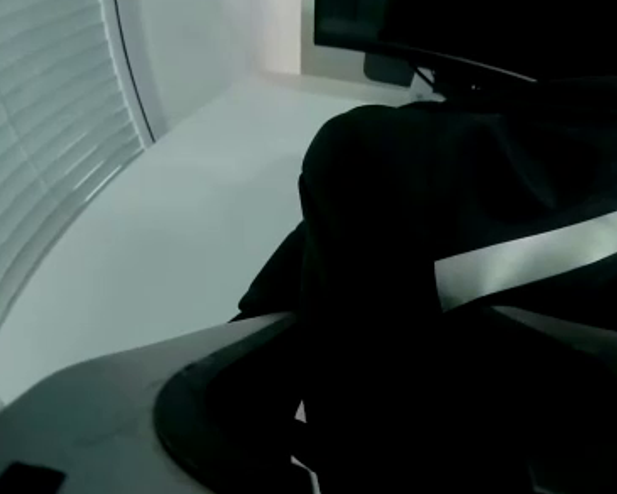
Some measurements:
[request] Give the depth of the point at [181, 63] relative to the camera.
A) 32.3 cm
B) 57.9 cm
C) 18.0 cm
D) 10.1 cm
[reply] A)
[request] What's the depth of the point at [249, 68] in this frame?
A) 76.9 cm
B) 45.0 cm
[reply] B)
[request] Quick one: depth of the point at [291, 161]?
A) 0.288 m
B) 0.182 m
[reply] A)
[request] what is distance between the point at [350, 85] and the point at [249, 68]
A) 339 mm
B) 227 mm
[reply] B)
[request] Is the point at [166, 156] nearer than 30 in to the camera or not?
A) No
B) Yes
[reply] B)
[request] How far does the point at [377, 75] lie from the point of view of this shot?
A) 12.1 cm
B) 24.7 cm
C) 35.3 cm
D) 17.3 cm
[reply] C)
